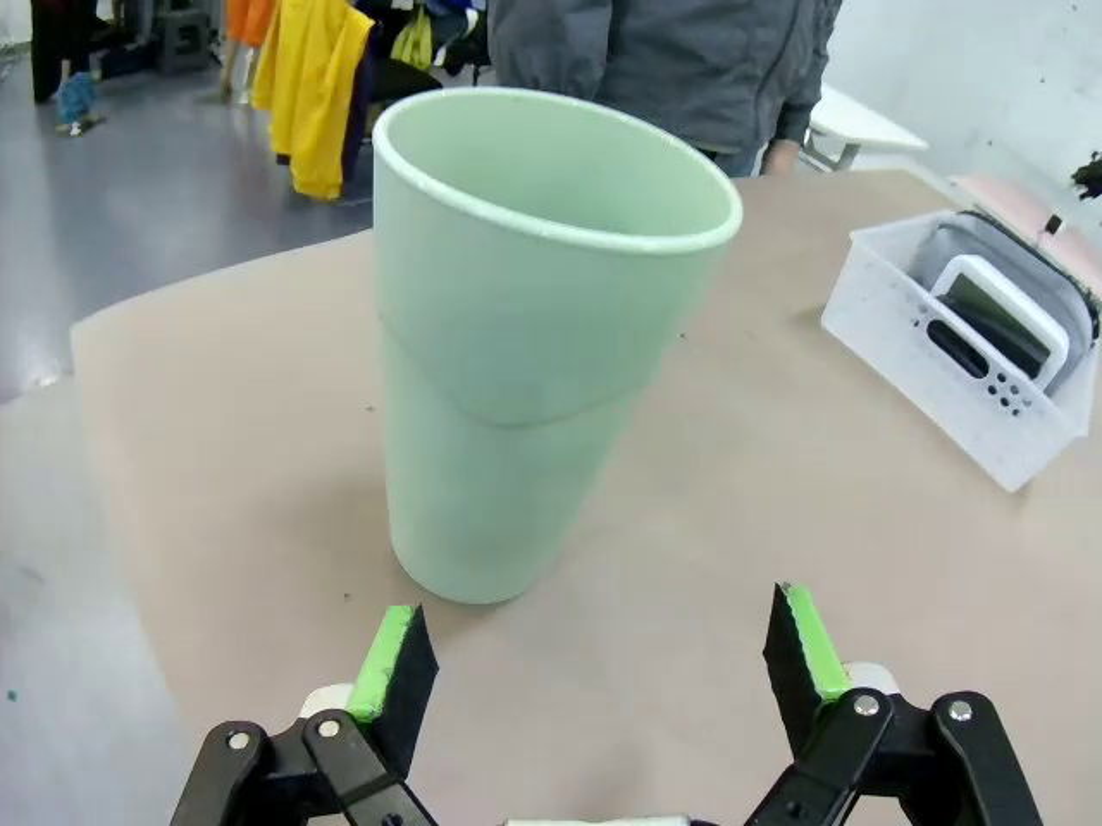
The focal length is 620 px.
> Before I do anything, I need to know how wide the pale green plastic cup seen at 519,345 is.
Approximately 7.1 centimeters
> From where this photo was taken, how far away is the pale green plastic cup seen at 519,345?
Approximately 12.7 centimeters
